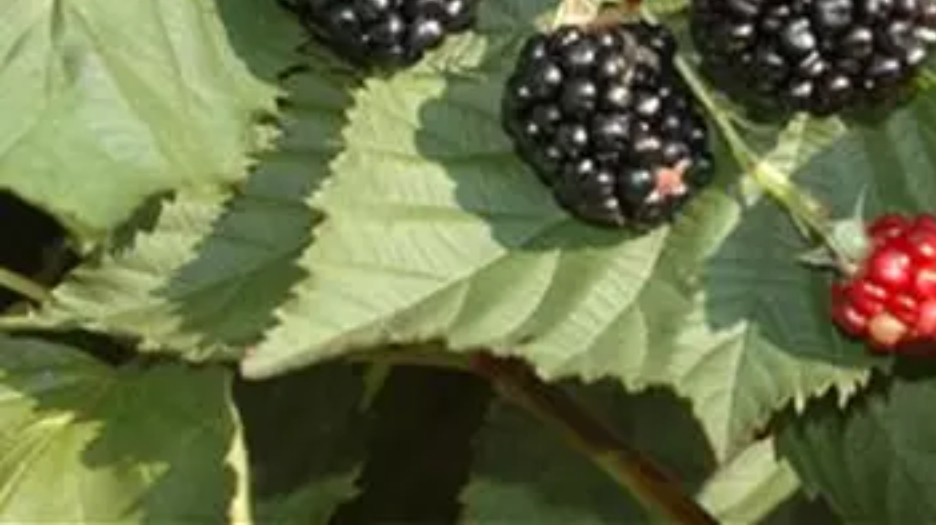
Distance of the berry stalk @ column 761, row 169 from the lens?
0.488 m.
Work out how far the spot at pixel column 508, row 318 is from the camera's viewpoint.
0.479 m.
The spot at pixel column 209, row 3 to the berry stalk @ column 761, row 169, how far?
0.058 m.
What's the depth to the spot at pixel column 302, row 102?
0.500 m.
For the log: distance between the spot at pixel column 934, row 11 and the spot at pixel column 302, row 102?
0.066 m.
